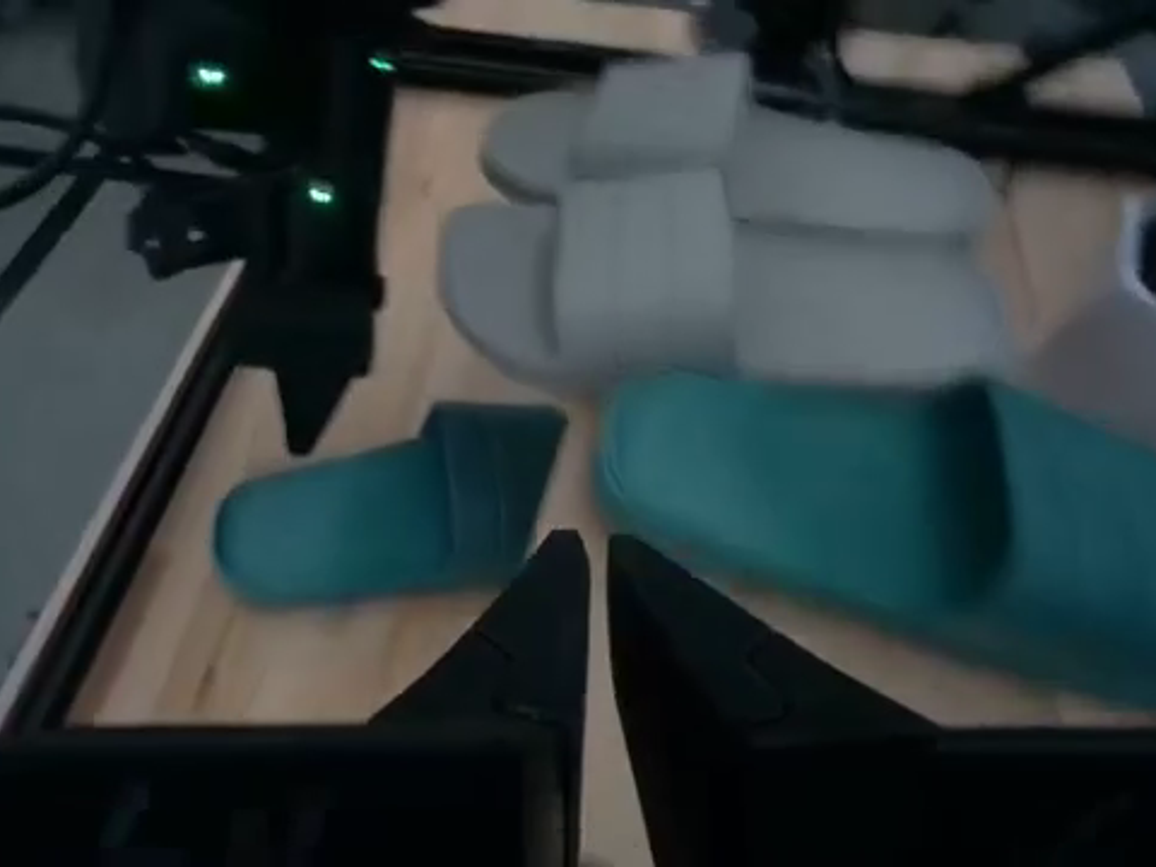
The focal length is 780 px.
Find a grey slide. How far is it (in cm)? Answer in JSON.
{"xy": [670, 119], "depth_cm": 37.2}
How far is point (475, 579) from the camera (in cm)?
44.4
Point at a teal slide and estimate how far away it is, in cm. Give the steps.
Location: (942, 509)
Endpoints: (921, 639), (1006, 385)
Apparent span = √((1006 - 921)² + (639 - 385)²) = 268 px
Actual span ≈ 9.6 cm
Distance from the camera = focal length · actual span / apparent span = 780 · 9.6 / 268 = 27.9 cm
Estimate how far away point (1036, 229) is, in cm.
64.3
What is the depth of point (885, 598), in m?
0.28
